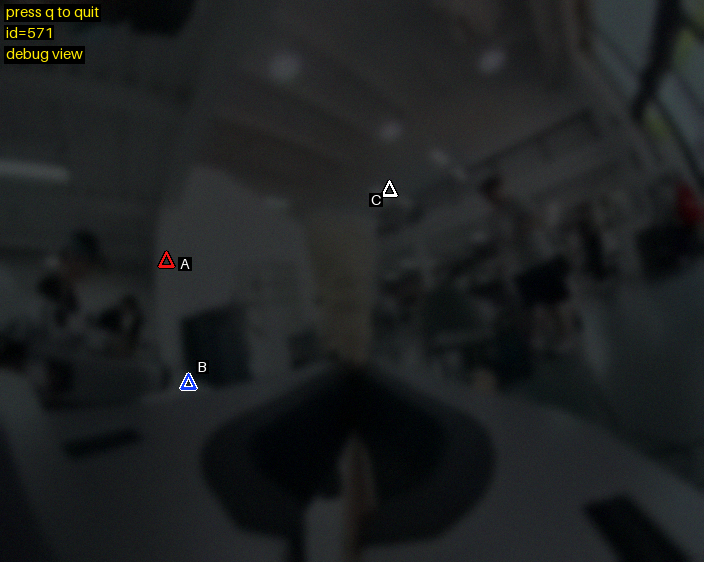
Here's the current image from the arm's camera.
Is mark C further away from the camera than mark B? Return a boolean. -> True
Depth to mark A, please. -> 2.59 metres
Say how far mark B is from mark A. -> 1.91 metres
